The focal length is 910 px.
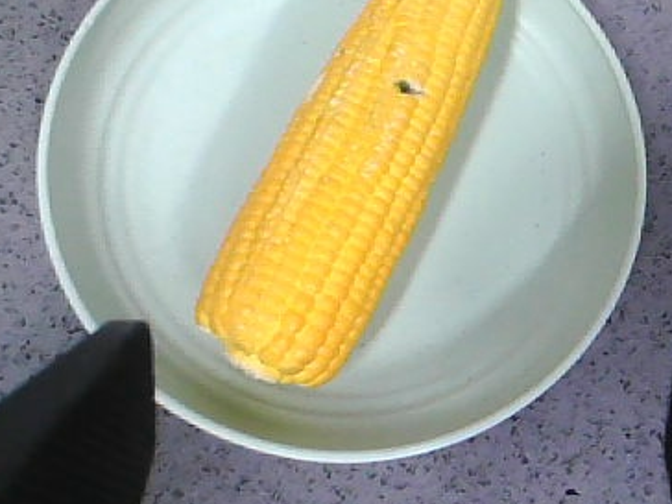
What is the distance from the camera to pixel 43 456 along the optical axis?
90 mm

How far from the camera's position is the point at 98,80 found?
290mm

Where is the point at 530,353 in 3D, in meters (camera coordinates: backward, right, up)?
(-0.275, 0.059, -0.031)

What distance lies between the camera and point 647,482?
281 millimetres

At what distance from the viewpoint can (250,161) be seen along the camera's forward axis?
0.30 m

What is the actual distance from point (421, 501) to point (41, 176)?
147 mm

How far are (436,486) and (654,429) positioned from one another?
71mm

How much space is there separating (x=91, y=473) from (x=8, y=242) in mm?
205

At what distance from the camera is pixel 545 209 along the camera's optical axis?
0.974ft

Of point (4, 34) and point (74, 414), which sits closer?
point (74, 414)

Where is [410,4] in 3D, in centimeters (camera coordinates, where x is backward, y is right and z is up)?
(-26.9, 2.2, 7.5)

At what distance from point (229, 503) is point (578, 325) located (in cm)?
11.4

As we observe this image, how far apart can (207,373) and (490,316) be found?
0.09 metres

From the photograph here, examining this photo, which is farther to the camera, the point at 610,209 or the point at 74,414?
the point at 610,209

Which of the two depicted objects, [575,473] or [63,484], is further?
[575,473]

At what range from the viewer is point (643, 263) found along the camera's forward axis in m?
0.30

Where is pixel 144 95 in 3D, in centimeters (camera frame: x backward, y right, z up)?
(-29.6, -6.1, 5.1)

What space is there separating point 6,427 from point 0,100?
0.767 feet

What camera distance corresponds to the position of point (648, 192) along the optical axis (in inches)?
12.05

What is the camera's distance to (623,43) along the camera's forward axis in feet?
1.05

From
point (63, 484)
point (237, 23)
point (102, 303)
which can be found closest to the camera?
point (63, 484)

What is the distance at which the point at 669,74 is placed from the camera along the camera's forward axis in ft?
1.04

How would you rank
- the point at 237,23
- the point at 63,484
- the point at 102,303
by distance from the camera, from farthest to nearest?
the point at 237,23 → the point at 102,303 → the point at 63,484
